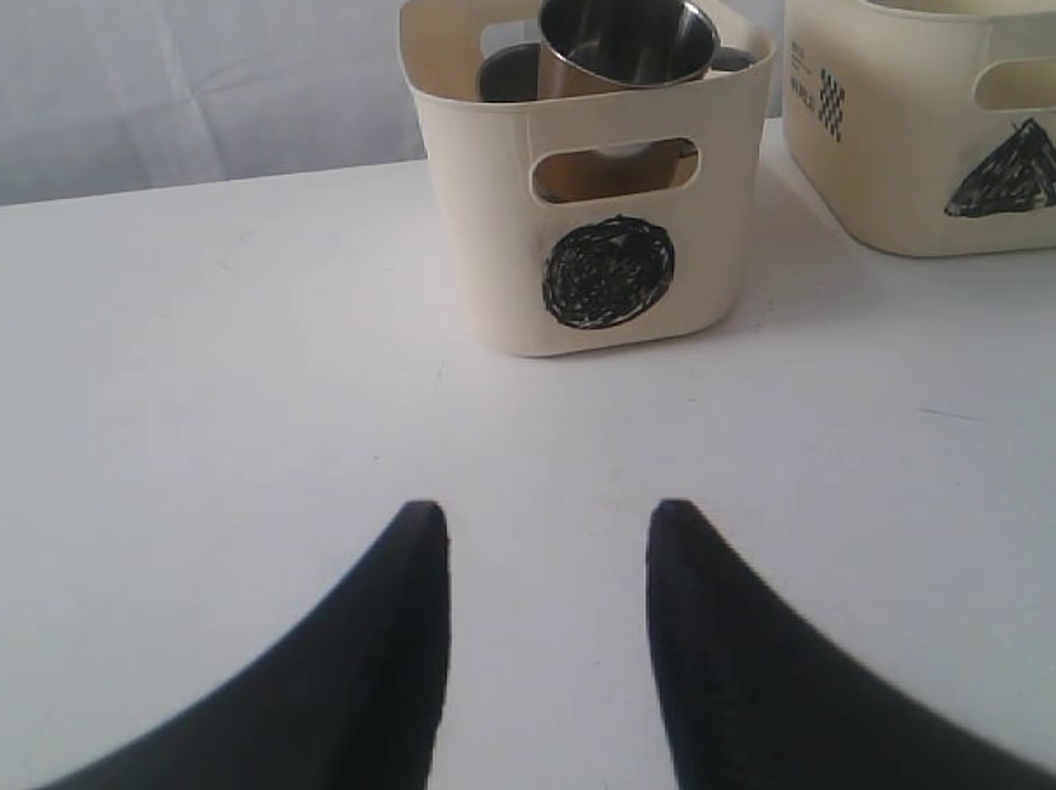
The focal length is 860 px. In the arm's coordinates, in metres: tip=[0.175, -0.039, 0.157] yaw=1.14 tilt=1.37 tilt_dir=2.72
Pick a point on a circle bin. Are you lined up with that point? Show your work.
Circle bin: at (589, 161)
Where the gripper would land if lowered vertically: below the picture
Error right in the picture ≈ 0.025 m
Error up in the picture ≈ 0.354 m
Picture right, in the arm's axes = (cos(yaw), sin(yaw)) = (cos(1.14), sin(1.14)) = (0.418, 0.909)
Picture up, in the arm's axes = (-sin(yaw), cos(yaw)) = (-0.909, 0.418)
Move = error right × picture right + error up × picture up = 0.025 × (0.418, 0.909) + 0.354 × (-0.909, 0.418) = (-0.311, 0.171) m
Target = tip + move = (0.175, -0.039) + (-0.311, 0.171) = (-0.136, 0.132) m
Length of the move = √((-0.311)² + 0.171²) = 0.355 m
Lined up (within 0.02 m)? 0.355 ≥ 0.02, so no
